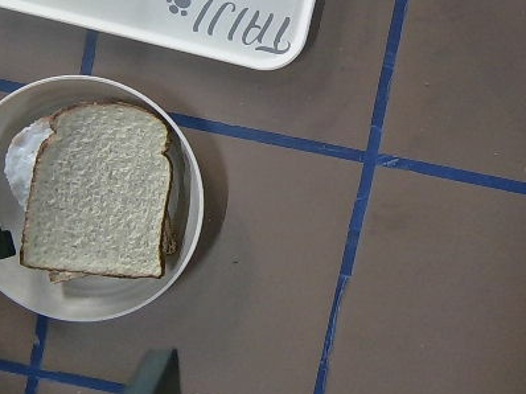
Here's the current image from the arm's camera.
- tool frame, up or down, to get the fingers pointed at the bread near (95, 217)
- Down.
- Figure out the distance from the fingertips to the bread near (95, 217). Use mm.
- 375 mm.
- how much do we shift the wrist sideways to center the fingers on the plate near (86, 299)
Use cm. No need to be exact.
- 21 cm to the left.
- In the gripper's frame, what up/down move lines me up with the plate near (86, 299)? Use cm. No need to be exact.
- 11 cm down.
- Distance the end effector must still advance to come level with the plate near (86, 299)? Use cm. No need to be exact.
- 35 cm.
